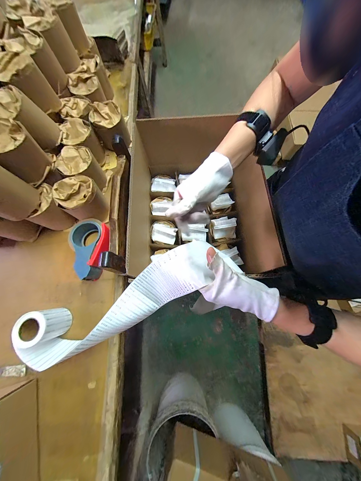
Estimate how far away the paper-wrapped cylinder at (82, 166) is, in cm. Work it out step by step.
Edge pixels: (56, 159), (106, 179)
Real size ≈ 16.5 cm
Size in pixels = √((106 − 56)² + (179 − 159)²) = 54 px
Focal length ≈ 160 px
Distance from the camera = focal length × real size / size in pixels = 160 × 16.5 / 54 = 48.9 cm
